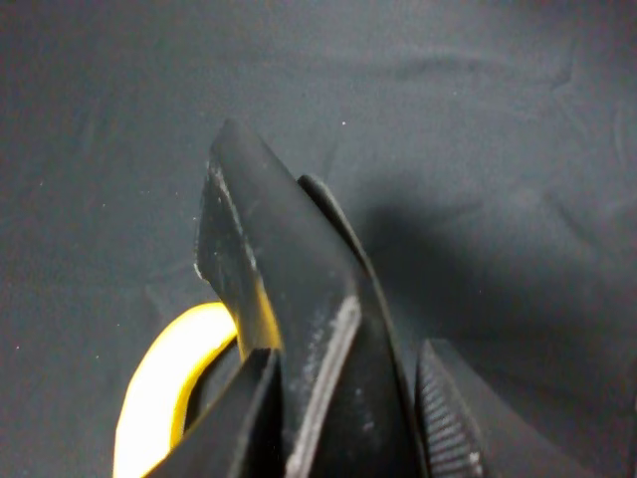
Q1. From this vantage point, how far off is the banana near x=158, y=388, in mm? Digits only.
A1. 333

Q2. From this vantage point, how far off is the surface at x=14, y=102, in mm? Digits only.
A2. 473

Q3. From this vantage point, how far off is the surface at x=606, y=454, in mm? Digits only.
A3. 333

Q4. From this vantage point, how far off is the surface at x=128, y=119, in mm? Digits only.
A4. 459

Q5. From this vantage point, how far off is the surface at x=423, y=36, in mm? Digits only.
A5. 482

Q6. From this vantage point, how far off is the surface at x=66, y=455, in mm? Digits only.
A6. 348

